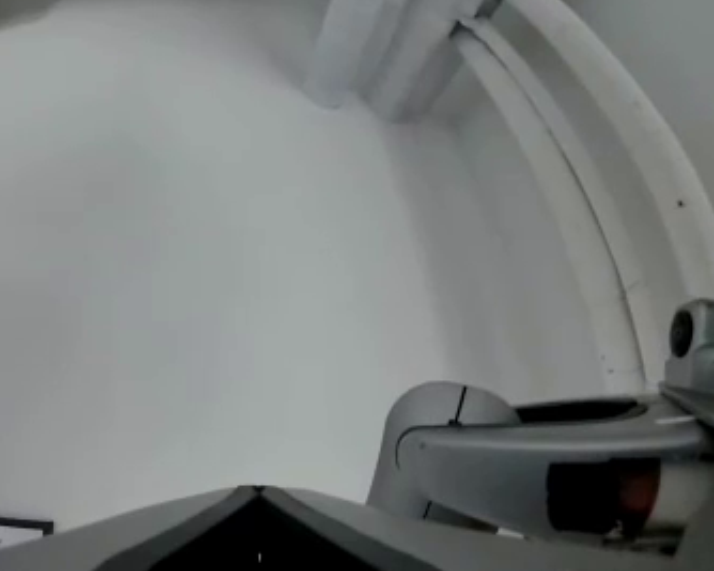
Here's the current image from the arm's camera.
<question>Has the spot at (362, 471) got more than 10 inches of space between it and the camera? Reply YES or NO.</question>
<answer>YES</answer>
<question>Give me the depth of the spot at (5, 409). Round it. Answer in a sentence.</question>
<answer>The camera is separated from the spot at (5, 409) by 13 inches.</answer>
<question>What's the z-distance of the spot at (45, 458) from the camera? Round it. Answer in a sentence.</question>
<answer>The z-distance from the camera to the spot at (45, 458) is 13 inches.</answer>
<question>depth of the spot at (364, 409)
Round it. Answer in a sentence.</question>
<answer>The image puts the spot at (364, 409) at a depth of 24 inches.</answer>
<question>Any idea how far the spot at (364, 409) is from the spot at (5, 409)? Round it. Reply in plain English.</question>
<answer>Straight-line distance, the spot at (364, 409) to the spot at (5, 409): 27 inches.</answer>
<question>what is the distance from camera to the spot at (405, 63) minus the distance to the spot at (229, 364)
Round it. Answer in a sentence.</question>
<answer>The depth gap between the spot at (229, 364) and the farther spot at (405, 63) is 13 inches.</answer>
